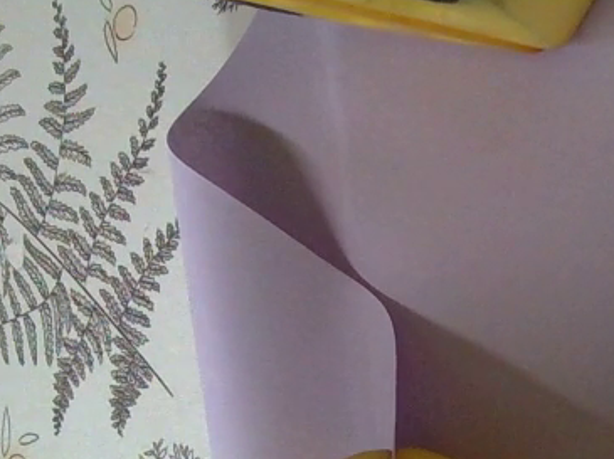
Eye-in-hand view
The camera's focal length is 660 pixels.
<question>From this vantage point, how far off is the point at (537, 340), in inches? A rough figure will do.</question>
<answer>3in.</answer>
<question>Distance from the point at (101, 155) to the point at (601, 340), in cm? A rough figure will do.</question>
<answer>10cm.</answer>
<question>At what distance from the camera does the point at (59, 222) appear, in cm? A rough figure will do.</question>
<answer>15cm.</answer>
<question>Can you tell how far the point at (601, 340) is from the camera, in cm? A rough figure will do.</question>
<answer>8cm.</answer>
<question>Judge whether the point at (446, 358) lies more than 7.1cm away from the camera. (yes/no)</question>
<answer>Yes.</answer>
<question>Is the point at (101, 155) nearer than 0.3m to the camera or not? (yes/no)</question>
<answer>Yes.</answer>
